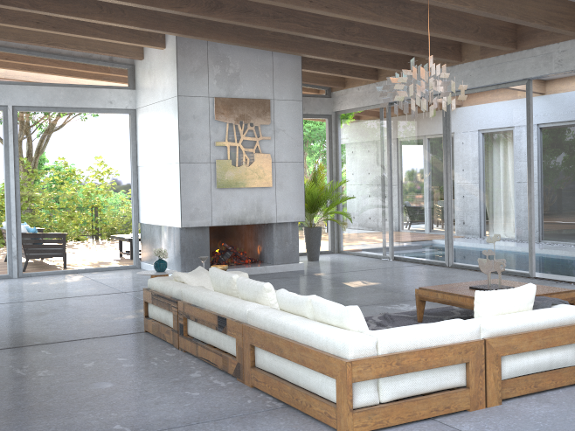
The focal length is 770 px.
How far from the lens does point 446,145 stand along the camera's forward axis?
39.6 feet

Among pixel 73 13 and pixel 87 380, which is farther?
pixel 73 13

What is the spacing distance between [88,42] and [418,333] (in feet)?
30.7

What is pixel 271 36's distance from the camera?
1129 centimetres

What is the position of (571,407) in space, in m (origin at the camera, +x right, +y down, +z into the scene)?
(1.71, 1.16, 4.58)

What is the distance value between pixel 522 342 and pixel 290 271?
7.54 m

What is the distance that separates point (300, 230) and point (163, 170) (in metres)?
3.59

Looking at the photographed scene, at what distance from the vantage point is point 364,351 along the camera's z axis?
4280mm

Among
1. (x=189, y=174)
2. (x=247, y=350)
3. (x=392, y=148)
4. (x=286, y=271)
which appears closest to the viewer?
(x=247, y=350)

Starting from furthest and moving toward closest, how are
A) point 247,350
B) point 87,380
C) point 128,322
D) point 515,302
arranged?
1. point 128,322
2. point 87,380
3. point 247,350
4. point 515,302

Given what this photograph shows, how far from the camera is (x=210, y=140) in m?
11.6

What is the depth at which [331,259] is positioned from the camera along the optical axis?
45.6 ft

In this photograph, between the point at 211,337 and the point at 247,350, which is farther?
the point at 211,337

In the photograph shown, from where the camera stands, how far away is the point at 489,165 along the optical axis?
11207 mm

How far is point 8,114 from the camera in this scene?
12275 mm

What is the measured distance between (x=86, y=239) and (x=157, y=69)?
10.0 feet

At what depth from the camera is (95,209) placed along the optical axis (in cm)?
1298

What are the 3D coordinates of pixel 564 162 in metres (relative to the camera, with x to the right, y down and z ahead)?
(5.59, -1.08, 15.32)

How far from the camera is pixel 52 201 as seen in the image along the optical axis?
12668 millimetres

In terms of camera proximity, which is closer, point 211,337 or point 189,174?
point 211,337

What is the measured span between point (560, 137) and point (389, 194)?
14.5 ft

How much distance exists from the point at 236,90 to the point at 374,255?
412 cm

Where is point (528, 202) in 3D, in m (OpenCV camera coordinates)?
(3.33, -0.18, 10.53)
